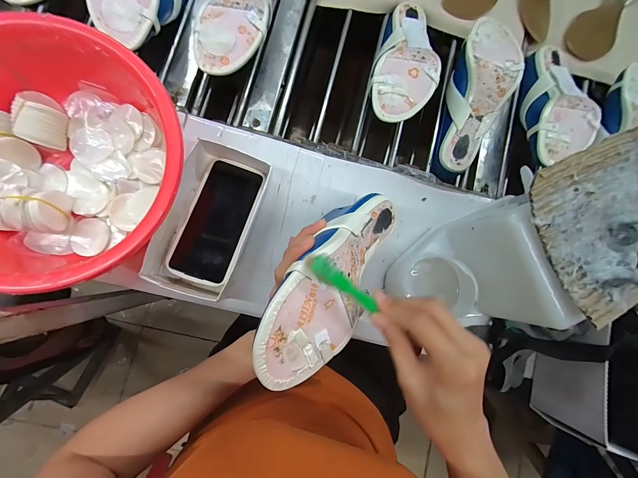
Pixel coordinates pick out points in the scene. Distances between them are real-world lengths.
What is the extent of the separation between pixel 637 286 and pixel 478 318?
195 mm

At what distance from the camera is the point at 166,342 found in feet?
3.78

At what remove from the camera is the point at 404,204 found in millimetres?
455

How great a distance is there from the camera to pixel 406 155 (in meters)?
0.77

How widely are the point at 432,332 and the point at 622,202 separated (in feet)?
0.84

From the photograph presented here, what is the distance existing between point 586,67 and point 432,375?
69.1 centimetres

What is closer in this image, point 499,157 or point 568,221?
point 568,221

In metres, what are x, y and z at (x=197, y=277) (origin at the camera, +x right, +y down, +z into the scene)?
(-0.153, 0.048, 0.371)

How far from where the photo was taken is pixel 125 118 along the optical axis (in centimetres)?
39.4

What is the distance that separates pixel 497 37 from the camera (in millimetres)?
461

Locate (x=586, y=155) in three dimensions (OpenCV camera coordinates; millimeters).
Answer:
(269, -84, 296)

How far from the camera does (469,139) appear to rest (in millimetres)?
481

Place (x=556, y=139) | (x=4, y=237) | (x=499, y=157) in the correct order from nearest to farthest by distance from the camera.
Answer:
(x=4, y=237) < (x=556, y=139) < (x=499, y=157)

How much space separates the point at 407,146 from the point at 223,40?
20.08 inches

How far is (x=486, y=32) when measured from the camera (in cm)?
46.7

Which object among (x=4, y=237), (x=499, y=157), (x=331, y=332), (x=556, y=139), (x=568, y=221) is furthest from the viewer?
(x=499, y=157)

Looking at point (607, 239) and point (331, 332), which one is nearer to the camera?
point (331, 332)

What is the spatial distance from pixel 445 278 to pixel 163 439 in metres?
0.38

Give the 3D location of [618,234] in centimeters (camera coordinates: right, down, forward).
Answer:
(30.2, -0.5, 29.7)

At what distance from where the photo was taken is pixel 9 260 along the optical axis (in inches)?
12.99

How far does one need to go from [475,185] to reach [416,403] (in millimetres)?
402

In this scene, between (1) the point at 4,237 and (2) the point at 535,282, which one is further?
(1) the point at 4,237

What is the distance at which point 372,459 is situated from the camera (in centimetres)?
24.5
